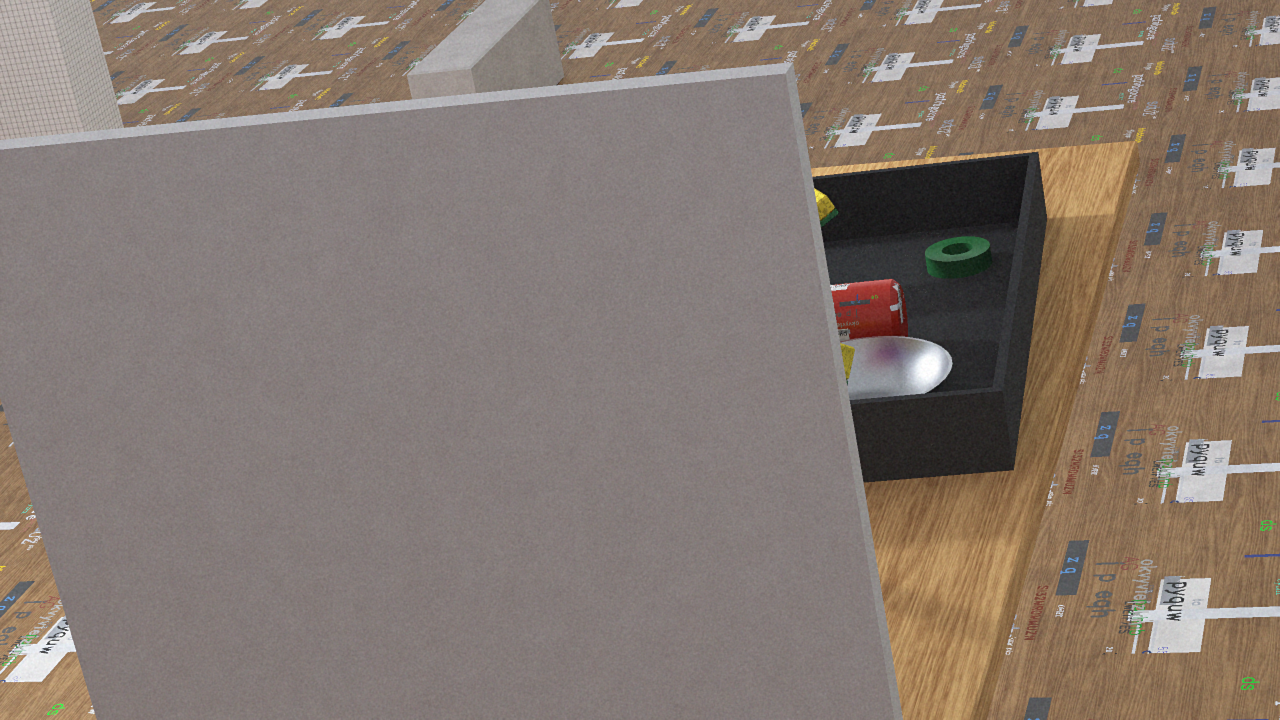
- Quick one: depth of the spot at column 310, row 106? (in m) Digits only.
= 6.19
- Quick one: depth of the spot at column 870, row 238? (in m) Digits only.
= 2.83
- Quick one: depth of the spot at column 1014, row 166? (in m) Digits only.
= 2.77
